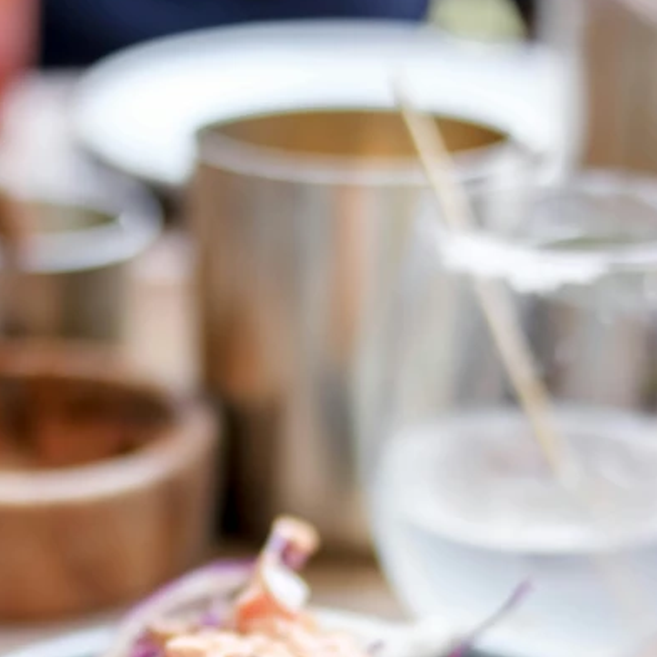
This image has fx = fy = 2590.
If you measured the plate at (302, 76) with a tape, what would you get along its longest side?
A) 27.6 cm
B) 7.1 cm
C) 11.1 cm
D) 17.5 cm
D
Which is further into the scene, the wooden skewer at (515, 351) or the plate at (302, 76)?
A) the plate
B) the wooden skewer
A
